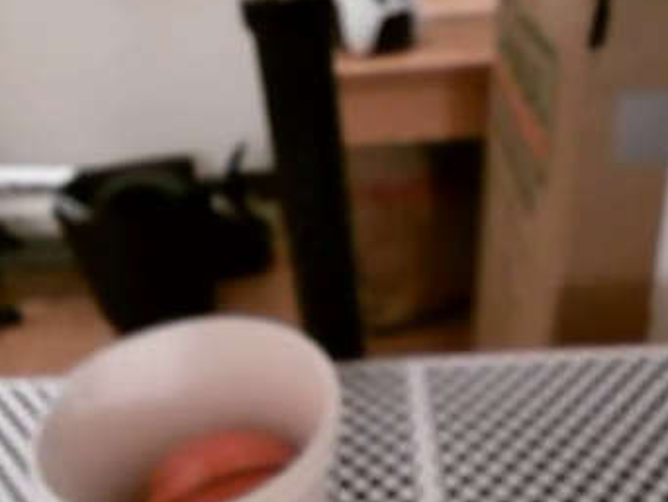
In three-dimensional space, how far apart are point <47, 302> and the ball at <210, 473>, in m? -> 1.252 meters
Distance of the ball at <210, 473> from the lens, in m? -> 0.218 meters
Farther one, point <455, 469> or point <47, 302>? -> Point <47, 302>
